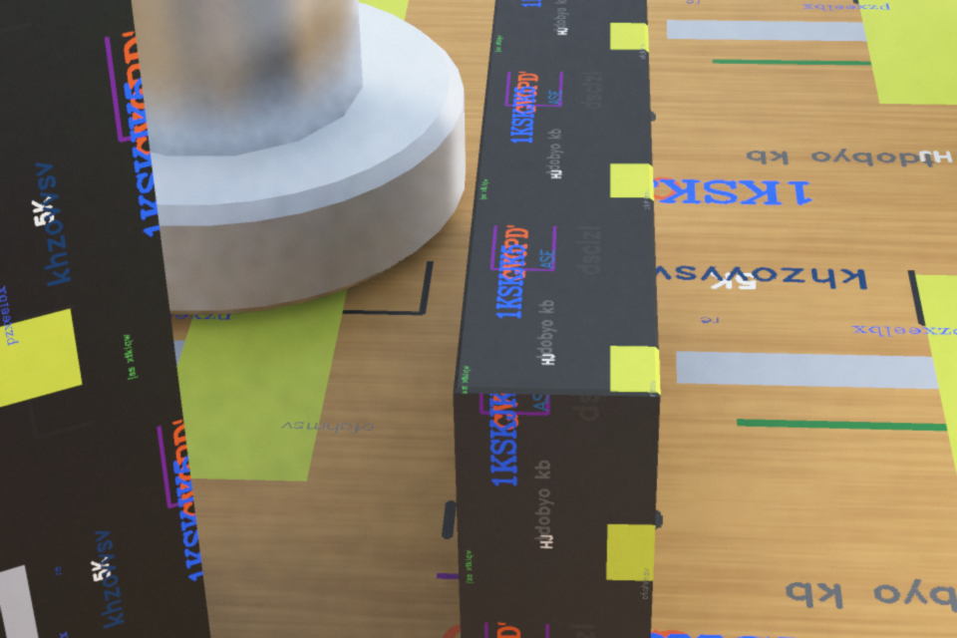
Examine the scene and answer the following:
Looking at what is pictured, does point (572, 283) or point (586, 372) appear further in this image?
point (572, 283)

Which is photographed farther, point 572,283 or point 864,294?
point 864,294

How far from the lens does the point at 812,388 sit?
0.525 m

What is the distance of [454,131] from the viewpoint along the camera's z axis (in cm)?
58.0

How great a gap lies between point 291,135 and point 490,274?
17.8 cm

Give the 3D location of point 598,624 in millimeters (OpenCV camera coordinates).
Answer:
(24, 60, 399)

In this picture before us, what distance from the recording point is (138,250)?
0.355 m

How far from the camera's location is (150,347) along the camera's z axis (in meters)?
0.366

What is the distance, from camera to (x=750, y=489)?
1.612ft

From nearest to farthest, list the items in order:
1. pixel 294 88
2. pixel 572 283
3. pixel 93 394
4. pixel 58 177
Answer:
pixel 58 177 < pixel 93 394 < pixel 572 283 < pixel 294 88

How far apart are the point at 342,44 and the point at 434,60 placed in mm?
45

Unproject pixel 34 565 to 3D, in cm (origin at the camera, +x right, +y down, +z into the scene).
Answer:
(-8.3, 4.6, 38.0)

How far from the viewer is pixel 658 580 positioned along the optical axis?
0.465m

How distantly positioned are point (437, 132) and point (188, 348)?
0.094 meters

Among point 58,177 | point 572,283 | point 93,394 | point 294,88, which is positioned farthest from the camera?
point 294,88

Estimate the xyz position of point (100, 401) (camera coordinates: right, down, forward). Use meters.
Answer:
(-0.068, 0.015, 0.367)

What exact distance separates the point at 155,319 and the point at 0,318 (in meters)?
0.028

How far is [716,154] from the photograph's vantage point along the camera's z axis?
62.6cm

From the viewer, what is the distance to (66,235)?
347 mm

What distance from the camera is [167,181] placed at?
54.9 cm

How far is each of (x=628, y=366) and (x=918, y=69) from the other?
1.087ft

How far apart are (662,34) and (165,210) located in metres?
0.224

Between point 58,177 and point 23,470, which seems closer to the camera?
point 58,177
